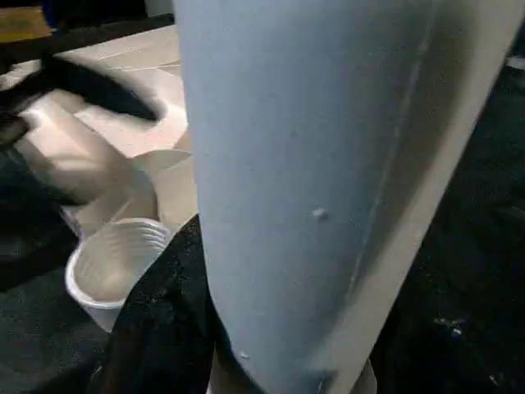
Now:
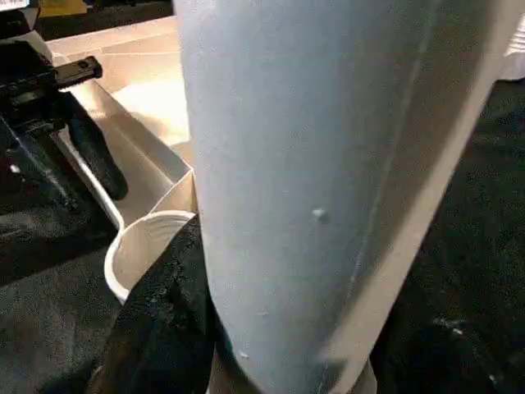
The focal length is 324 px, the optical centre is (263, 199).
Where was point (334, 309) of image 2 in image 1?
on the gripper
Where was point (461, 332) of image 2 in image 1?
on the gripper
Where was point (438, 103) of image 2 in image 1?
on the gripper
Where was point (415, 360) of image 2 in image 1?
on the gripper
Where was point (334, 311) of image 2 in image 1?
on the gripper
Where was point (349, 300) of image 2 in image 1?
on the gripper
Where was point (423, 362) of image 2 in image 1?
on the gripper
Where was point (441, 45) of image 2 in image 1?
on the gripper
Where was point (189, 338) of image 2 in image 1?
on the gripper
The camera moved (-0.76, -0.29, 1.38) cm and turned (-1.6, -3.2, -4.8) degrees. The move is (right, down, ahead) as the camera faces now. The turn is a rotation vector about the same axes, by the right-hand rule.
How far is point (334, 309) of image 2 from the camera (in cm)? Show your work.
Same point in image 1: it moves with the camera, so can't triangulate
Estimated depth ≈ 6.1 cm
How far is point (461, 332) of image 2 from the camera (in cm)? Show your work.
Same point in image 1: it moves with the camera, so can't triangulate
Estimated depth ≈ 6.0 cm
